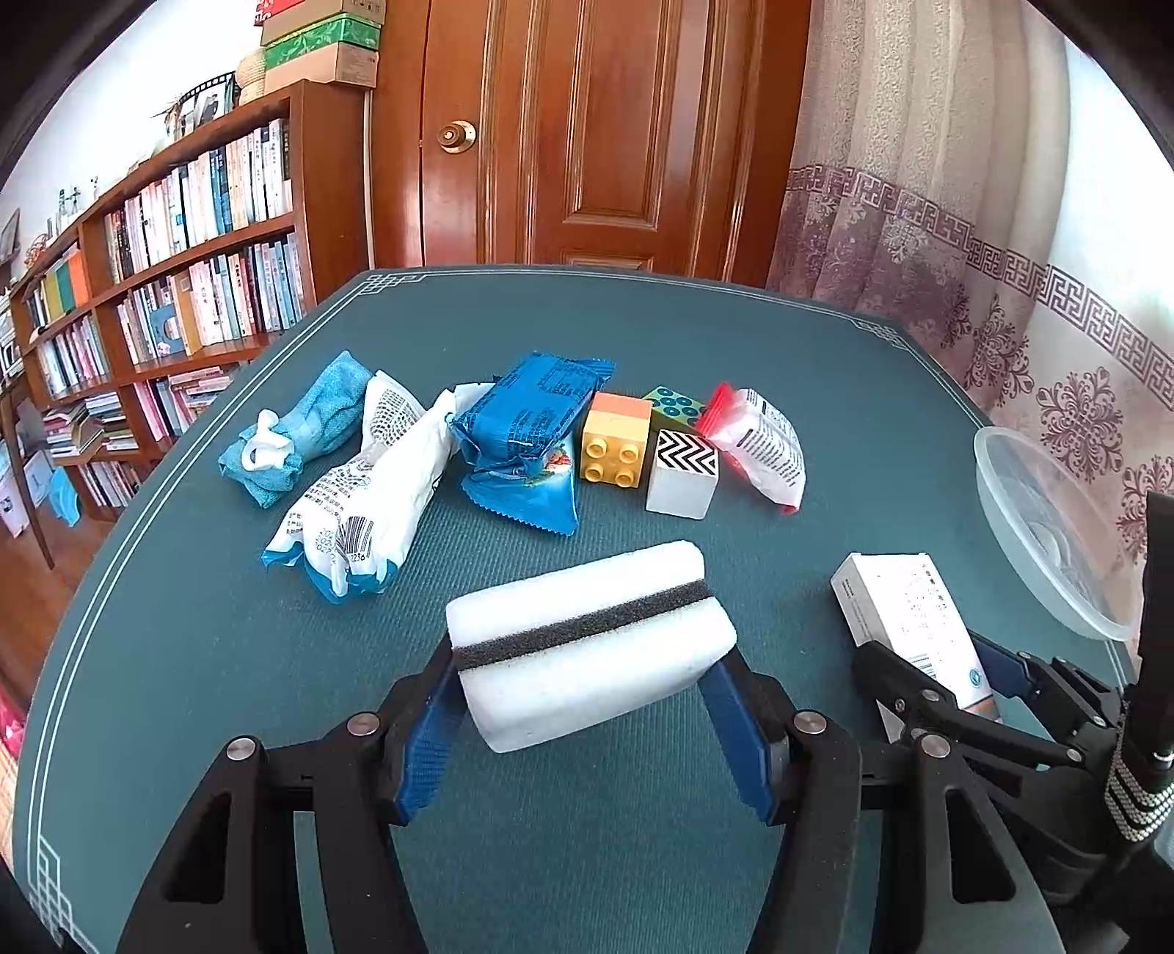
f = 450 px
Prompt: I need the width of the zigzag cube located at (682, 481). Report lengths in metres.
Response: 0.031m

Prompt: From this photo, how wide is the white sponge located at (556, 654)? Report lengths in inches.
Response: 1.3in

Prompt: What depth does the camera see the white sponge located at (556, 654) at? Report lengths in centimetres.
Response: 8.5cm

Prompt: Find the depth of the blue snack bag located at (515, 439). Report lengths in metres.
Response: 0.191m

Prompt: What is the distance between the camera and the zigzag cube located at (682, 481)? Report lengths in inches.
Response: 8.2in

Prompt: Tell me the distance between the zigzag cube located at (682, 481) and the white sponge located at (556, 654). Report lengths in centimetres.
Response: 14.0cm

